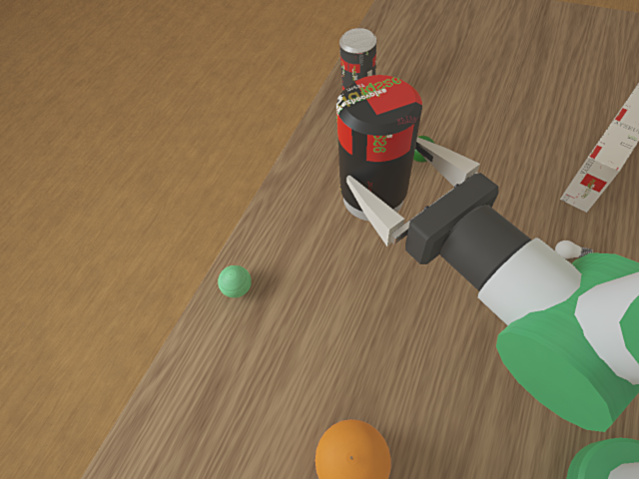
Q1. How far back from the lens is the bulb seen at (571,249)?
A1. 54.2 centimetres

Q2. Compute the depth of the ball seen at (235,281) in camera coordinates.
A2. 54.5 centimetres

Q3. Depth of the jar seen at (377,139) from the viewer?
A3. 33.4 centimetres

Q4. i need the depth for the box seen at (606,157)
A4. 52.5 centimetres

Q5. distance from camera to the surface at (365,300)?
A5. 55.8 centimetres

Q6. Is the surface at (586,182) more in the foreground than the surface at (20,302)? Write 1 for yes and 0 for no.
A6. 1

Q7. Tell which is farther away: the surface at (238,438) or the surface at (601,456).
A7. the surface at (238,438)

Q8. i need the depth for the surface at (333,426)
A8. 44.0 centimetres

